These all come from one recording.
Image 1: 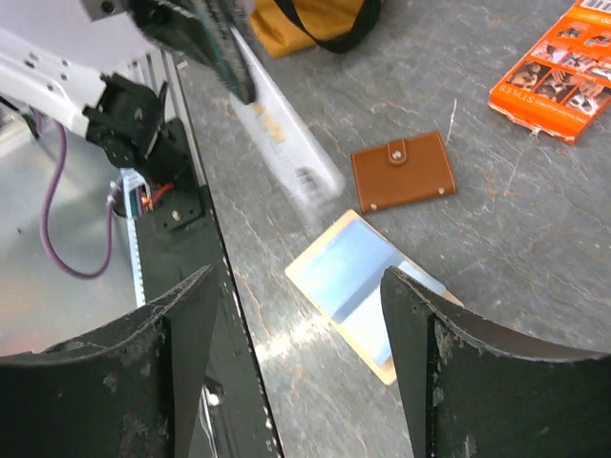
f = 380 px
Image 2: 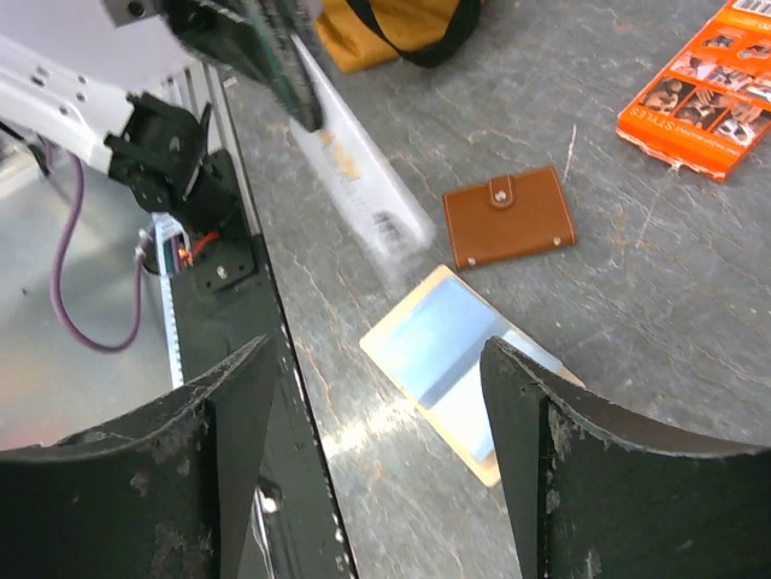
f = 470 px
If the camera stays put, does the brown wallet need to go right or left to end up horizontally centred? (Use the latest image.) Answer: Left.
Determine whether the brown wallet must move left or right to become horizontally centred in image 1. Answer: Left.
